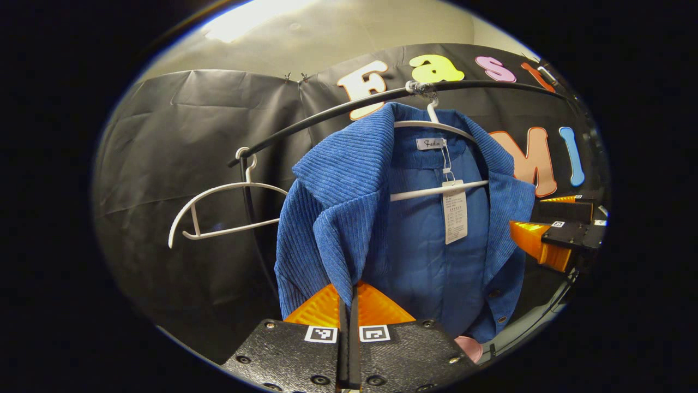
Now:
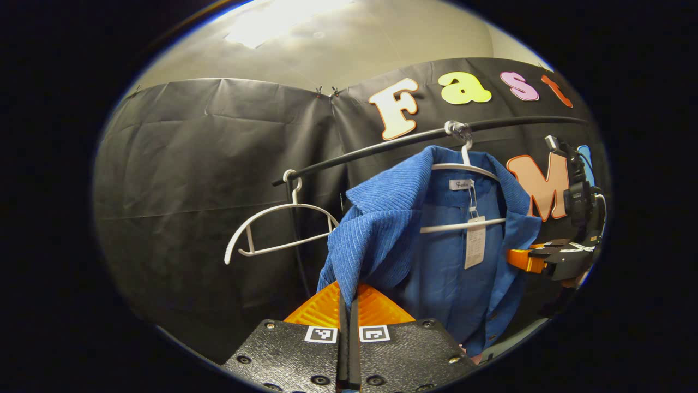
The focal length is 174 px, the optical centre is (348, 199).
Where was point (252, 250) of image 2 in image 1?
[198, 233]
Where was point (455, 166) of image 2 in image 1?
[421, 124]
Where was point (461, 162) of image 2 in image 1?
[428, 120]
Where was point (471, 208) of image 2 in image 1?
[445, 170]
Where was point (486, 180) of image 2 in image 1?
[460, 140]
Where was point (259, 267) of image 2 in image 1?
[223, 259]
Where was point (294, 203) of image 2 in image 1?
[247, 182]
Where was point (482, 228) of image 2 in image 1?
[461, 193]
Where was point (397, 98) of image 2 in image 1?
[365, 79]
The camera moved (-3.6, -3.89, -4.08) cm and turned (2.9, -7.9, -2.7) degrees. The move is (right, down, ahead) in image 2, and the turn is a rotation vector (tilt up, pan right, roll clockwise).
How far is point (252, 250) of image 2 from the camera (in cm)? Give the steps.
Match in image 1: (198, 233)
Lens distortion: too large to triangulate
Depth by eye ≈ 24.7 cm
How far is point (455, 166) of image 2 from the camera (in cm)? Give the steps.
Match in image 1: (421, 124)
Lens distortion: too large to triangulate
Depth by eye ≈ 20.2 cm
